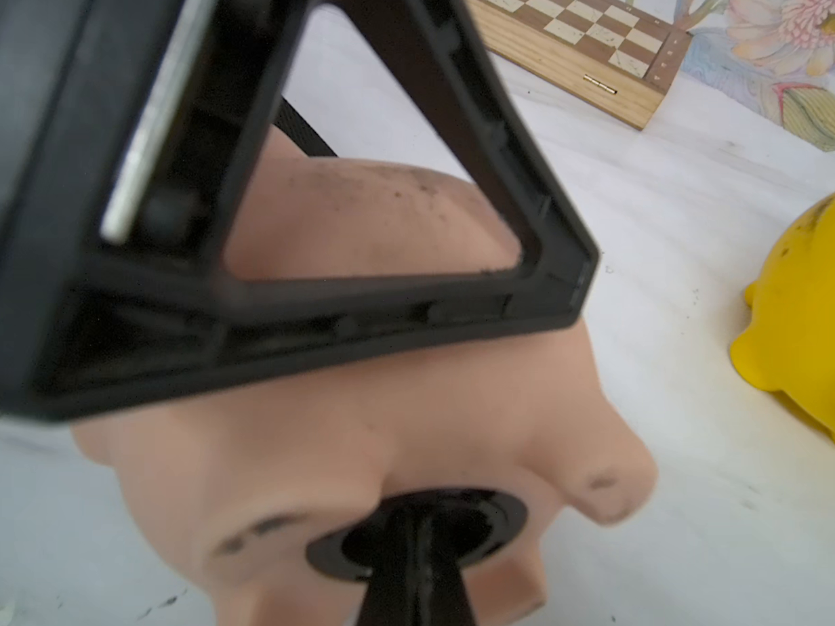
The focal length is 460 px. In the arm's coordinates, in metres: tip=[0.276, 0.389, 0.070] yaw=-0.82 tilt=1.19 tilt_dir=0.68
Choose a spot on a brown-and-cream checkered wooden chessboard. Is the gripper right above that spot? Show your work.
Brown-and-cream checkered wooden chessboard: pixel (609, 53)
Spot straight below the gripper: (413, 540)
Offset right in the picture ≈ 0.143 m
Offset up in the picture ≈ 0.306 m
Picture right, in the arm's axes = (cos(yaw), sin(yaw)) = (cos(-0.82), sin(-0.82)) = (0.682, -0.731)
Picture up, in the arm's axes = (-sin(yaw), cos(yaw)) = (0.731, 0.682)
Move = offset right × picture right + offset up × picture up = 0.143 × (0.682, -0.731) + 0.306 × (0.731, 0.682) = (0.321, 0.104) m
Target = tip + move = (0.276, 0.389) + (0.321, 0.104) = (0.597, 0.493) m
Length of the move = √(0.321² + 0.104²) = 0.337 m
Lined up (within 0.02 m)? 0.337 ≥ 0.02, so no
